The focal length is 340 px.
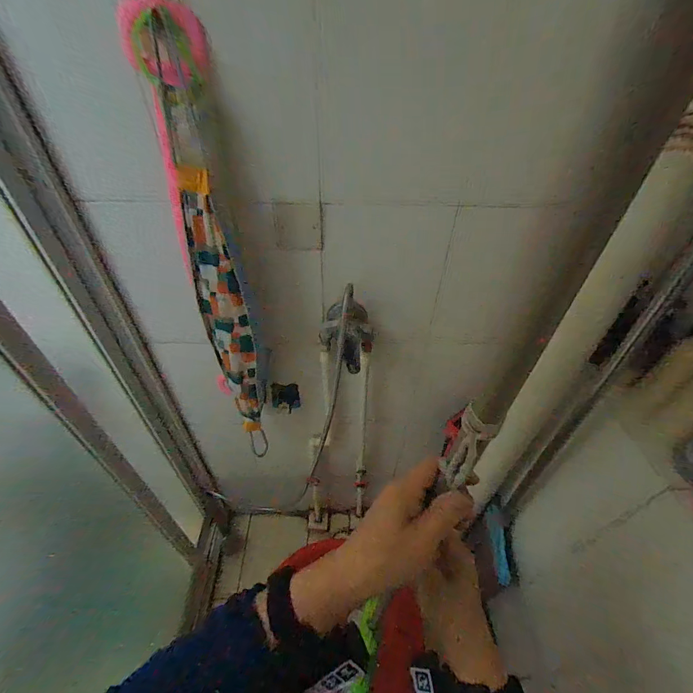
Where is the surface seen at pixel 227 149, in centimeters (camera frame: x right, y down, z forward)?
(-17.7, -29.2, 49.9)

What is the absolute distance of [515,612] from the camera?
921 mm

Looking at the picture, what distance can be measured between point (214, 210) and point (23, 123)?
0.866 ft

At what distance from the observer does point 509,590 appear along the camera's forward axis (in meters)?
0.965

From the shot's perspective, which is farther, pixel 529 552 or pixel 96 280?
pixel 529 552

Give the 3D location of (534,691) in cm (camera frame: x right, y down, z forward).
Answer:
(43.8, 80.0, 78.2)

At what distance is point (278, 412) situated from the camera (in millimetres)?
875

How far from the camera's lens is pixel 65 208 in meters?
0.540

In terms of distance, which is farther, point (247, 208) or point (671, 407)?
point (671, 407)

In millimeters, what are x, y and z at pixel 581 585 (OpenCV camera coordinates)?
(516, 525, 739)

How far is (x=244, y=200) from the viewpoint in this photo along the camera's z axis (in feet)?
1.760

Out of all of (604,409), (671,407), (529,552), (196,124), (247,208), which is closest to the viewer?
(196,124)

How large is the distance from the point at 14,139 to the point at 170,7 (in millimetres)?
288

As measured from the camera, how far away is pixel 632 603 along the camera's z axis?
63.1cm

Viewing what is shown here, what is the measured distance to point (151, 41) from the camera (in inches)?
16.13

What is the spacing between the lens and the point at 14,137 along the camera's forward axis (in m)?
0.473

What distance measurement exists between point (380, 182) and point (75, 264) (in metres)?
0.572

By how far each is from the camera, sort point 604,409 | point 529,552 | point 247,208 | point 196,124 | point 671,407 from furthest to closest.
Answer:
1. point 529,552
2. point 604,409
3. point 671,407
4. point 247,208
5. point 196,124

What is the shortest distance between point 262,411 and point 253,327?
246 millimetres

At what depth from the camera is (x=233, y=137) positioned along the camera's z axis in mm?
498

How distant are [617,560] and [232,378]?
85.3 cm

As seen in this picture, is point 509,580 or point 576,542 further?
point 509,580

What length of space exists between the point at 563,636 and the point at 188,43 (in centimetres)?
128.6
